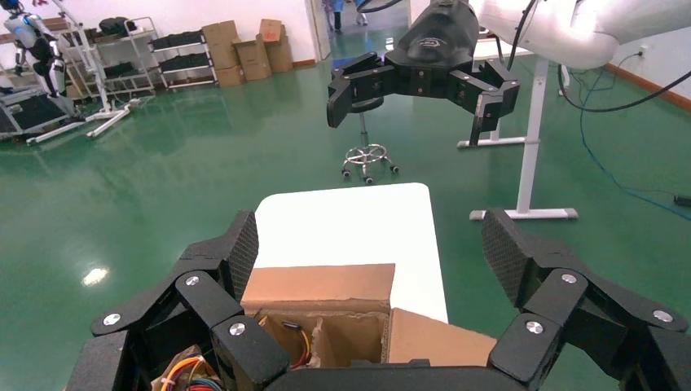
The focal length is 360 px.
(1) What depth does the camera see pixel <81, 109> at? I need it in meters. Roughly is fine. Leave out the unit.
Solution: 4.1
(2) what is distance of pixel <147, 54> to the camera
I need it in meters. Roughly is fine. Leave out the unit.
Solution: 4.1
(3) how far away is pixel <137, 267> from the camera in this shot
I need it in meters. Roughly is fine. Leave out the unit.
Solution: 2.0
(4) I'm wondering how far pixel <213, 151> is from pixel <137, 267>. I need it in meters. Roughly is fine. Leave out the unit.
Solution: 1.3
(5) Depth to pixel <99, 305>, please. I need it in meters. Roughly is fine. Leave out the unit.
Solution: 1.8
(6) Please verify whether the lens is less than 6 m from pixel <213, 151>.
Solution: Yes
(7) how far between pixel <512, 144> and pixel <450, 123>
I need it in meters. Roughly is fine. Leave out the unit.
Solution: 0.6
